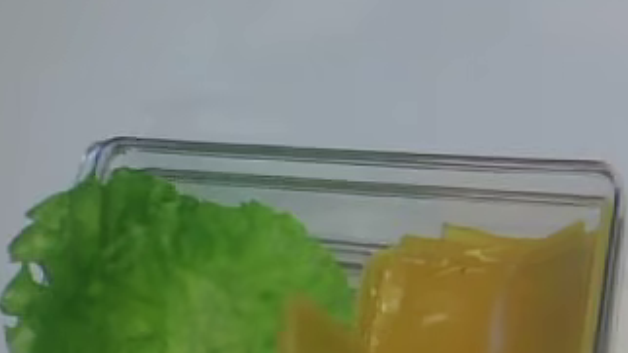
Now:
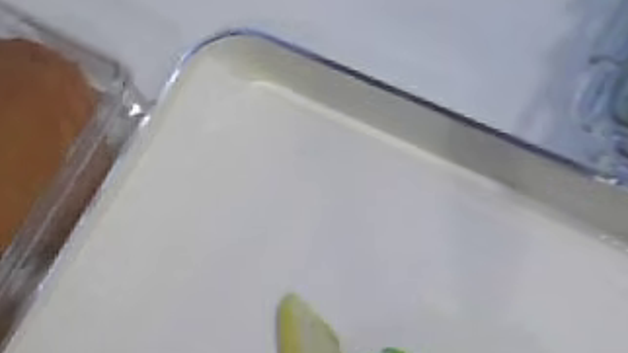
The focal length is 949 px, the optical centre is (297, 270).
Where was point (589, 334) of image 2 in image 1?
out of view
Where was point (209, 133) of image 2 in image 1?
out of view
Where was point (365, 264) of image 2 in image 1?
out of view
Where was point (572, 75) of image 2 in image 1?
out of view
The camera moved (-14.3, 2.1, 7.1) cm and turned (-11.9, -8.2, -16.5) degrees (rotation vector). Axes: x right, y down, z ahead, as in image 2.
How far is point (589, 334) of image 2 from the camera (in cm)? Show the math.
In image 1: out of view, so can't triangulate
Estimated depth ≈ 31.7 cm
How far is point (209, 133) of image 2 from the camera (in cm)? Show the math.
In image 1: out of view, so can't triangulate
Estimated depth ≈ 39.3 cm
